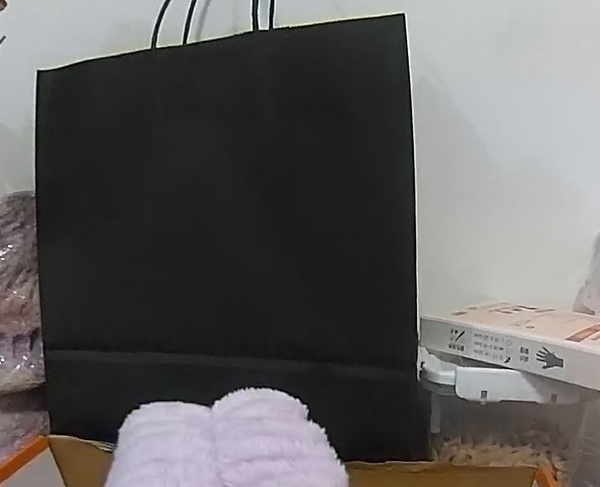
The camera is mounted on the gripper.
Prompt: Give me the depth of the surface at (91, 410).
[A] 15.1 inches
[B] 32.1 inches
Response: [A]

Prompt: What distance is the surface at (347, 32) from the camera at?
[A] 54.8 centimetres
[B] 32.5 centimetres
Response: [B]

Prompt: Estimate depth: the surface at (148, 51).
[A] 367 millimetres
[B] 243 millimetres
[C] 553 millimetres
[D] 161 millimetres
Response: [A]

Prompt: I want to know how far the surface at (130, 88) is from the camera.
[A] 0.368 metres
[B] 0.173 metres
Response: [A]

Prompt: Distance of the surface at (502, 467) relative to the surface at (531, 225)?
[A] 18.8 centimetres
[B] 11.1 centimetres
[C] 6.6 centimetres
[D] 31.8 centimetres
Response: [A]

